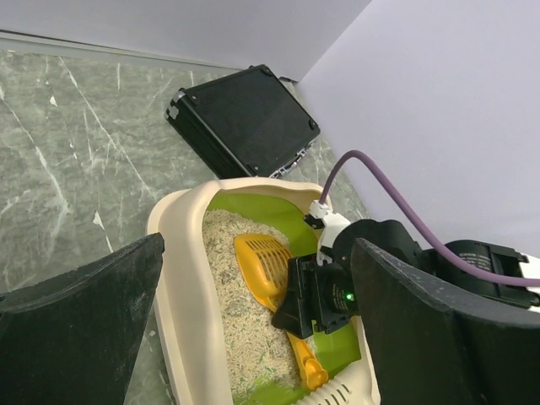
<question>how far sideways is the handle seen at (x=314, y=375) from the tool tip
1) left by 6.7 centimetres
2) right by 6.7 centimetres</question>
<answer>2</answer>
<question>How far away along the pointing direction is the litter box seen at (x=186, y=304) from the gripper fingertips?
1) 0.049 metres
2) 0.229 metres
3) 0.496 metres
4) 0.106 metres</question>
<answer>1</answer>
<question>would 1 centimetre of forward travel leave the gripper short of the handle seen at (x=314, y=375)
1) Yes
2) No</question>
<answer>1</answer>
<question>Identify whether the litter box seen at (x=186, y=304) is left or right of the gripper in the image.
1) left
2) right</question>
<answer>1</answer>
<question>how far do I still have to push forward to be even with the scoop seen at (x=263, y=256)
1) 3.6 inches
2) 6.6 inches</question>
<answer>2</answer>
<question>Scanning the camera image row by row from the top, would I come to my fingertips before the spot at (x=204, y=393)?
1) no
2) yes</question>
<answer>2</answer>
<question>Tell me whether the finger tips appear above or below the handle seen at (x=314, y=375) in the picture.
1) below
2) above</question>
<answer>2</answer>
